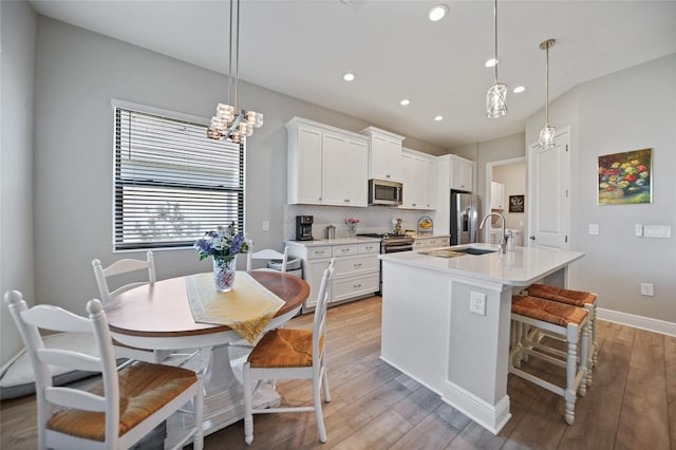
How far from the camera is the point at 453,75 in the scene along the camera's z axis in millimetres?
3021

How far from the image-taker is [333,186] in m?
3.69

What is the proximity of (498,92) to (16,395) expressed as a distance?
3.89 meters

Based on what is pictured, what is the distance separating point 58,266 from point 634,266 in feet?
19.5

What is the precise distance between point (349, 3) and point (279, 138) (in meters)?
1.83

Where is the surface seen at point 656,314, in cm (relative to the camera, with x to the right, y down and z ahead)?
(351, 98, 276)

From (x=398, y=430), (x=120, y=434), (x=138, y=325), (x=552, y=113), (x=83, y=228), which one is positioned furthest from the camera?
(x=552, y=113)

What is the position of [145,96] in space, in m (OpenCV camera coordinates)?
(-1.99, -1.33, 2.59)

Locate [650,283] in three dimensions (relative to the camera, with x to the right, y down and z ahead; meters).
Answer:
(3.49, 0.66, 2.80)

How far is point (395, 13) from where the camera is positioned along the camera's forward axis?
6.89 feet

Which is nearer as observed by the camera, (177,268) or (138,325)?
(138,325)

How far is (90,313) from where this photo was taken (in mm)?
815

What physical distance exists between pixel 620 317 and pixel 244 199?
15.7ft

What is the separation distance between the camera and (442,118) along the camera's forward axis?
14.3 ft

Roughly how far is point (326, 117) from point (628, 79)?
3710 mm

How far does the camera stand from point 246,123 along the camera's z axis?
1.81 m

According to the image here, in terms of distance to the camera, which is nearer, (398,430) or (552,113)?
(398,430)

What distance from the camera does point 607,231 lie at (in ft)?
10.0

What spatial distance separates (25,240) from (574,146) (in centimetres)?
593

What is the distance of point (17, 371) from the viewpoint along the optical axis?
1.73m

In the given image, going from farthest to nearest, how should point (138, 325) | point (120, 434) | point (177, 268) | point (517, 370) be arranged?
point (177, 268), point (517, 370), point (138, 325), point (120, 434)

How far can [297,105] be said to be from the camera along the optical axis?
3.66 meters

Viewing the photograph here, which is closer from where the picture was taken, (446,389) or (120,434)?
(120,434)
